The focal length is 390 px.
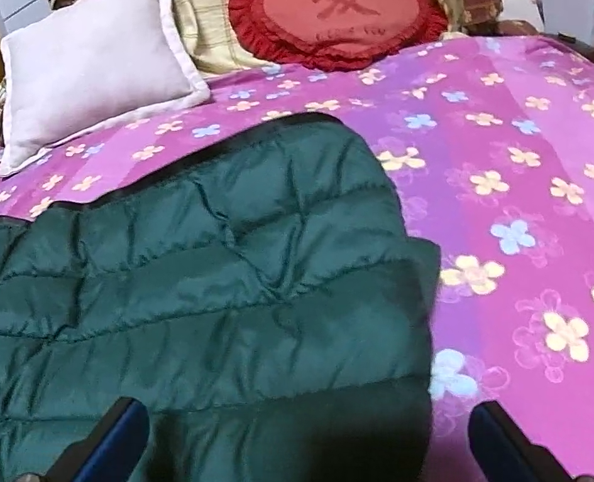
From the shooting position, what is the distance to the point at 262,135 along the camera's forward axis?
20.0 centimetres

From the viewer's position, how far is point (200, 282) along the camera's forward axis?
169 millimetres

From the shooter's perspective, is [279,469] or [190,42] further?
[190,42]

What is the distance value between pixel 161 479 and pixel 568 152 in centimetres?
47.3

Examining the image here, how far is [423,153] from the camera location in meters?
0.373

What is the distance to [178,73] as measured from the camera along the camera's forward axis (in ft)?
2.085

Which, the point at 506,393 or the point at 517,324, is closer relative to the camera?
the point at 506,393

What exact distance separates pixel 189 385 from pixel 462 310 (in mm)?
173

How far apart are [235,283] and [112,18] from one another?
724 millimetres

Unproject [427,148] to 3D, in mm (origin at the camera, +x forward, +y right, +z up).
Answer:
(380, 135, 100)

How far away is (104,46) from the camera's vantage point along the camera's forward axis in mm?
595

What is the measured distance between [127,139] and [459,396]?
55.2cm

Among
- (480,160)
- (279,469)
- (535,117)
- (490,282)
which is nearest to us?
(279,469)

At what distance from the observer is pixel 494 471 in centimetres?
8.1

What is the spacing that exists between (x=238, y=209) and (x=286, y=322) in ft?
0.231

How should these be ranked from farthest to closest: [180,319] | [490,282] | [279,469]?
[490,282] → [180,319] → [279,469]

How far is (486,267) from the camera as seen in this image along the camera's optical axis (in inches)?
9.82

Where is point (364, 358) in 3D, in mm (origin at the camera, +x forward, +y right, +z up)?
(127, 23, -40)

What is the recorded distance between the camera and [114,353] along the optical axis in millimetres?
151

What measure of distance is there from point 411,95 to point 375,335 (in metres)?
0.445

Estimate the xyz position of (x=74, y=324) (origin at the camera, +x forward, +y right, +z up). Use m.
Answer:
(0.170, -0.114, -0.039)

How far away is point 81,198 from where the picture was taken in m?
0.422

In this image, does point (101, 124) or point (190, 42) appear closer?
point (101, 124)
